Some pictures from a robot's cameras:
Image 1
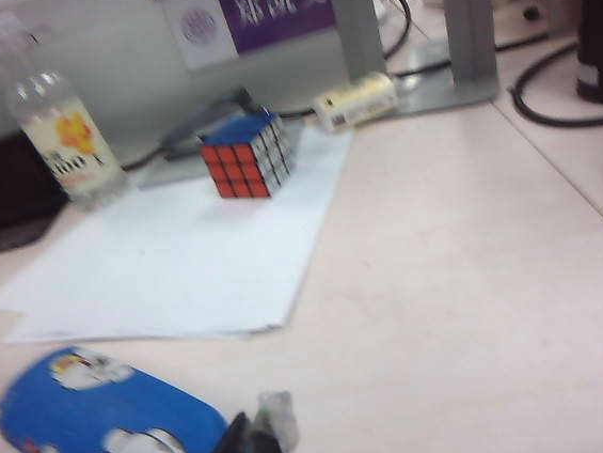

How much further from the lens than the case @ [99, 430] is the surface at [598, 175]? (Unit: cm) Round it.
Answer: about 10 cm
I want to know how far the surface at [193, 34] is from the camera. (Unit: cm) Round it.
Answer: about 54 cm
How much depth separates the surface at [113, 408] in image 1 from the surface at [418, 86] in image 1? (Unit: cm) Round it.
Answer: about 30 cm
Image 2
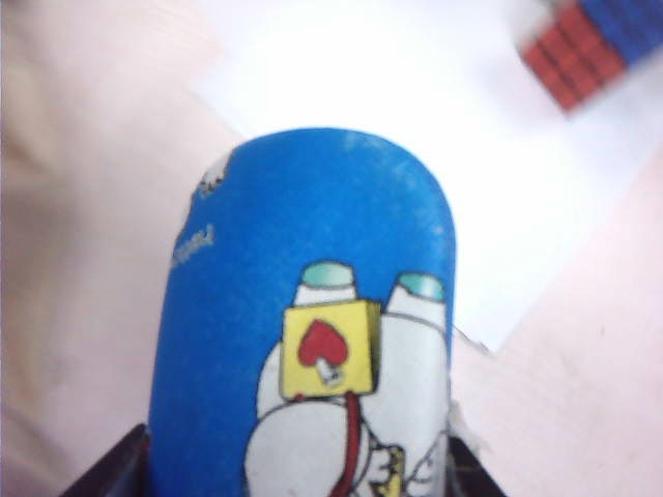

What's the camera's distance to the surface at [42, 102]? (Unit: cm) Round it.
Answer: about 25 cm
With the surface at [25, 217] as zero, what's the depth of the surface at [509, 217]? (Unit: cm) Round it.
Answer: about 5 cm
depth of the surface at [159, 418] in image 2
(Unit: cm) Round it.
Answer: about 10 cm
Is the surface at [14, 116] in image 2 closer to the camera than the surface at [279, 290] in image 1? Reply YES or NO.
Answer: YES
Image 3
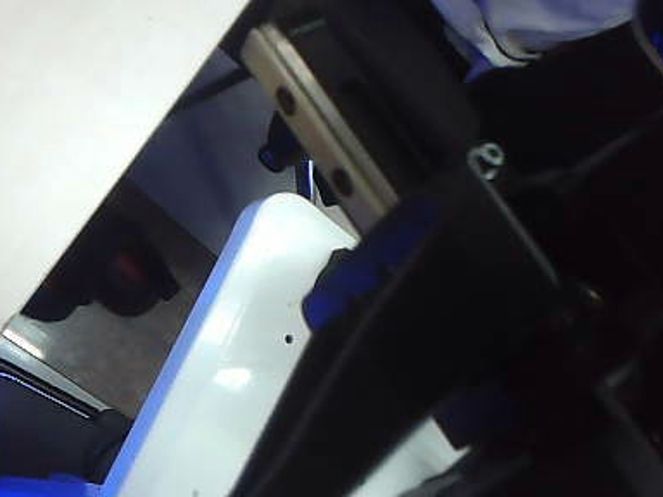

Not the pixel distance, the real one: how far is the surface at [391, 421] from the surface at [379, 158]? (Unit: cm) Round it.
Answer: about 6 cm
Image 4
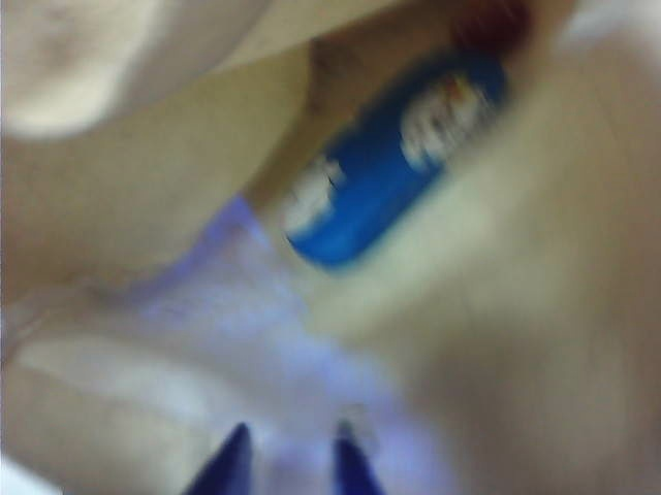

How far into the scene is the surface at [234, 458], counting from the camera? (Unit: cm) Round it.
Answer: about 8 cm
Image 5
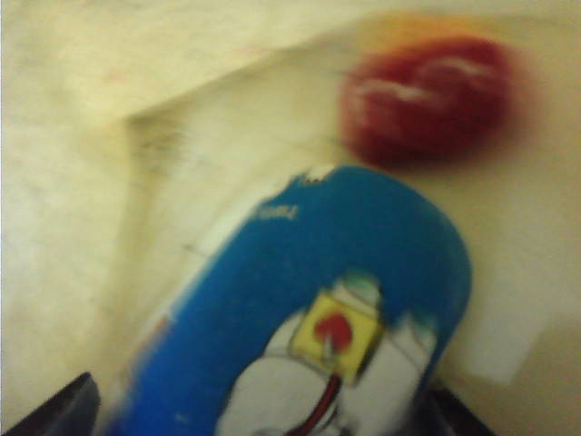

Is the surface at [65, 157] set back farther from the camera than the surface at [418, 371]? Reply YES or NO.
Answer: YES
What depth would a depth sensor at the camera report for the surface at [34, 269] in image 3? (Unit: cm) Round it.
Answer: about 39 cm
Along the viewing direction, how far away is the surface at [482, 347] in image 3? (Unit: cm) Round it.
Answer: about 13 cm
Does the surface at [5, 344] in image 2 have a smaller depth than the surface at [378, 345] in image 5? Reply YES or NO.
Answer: NO
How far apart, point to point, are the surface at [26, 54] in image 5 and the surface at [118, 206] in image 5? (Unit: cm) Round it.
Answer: about 12 cm
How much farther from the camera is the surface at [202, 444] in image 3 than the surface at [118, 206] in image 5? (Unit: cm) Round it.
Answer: 28 cm
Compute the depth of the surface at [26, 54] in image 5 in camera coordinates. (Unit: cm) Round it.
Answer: about 22 cm
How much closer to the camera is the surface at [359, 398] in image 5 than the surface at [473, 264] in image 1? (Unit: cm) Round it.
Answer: 22 cm
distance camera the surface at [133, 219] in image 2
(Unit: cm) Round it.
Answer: about 25 cm
